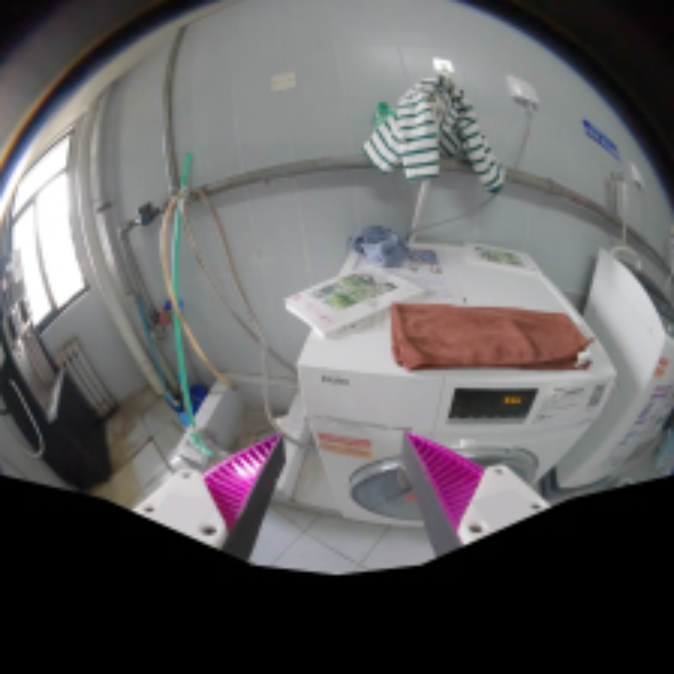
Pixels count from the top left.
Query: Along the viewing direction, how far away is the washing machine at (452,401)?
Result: 33.2 centimeters
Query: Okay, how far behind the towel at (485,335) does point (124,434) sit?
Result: 91.2 centimeters
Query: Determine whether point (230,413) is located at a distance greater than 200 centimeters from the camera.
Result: no
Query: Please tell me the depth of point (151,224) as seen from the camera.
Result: 97.9 centimeters
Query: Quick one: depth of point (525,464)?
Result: 35.1 centimeters
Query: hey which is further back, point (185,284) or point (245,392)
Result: point (245,392)
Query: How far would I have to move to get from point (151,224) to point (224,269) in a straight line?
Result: 52.5 centimeters
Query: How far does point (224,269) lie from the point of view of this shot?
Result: 103.8 centimeters
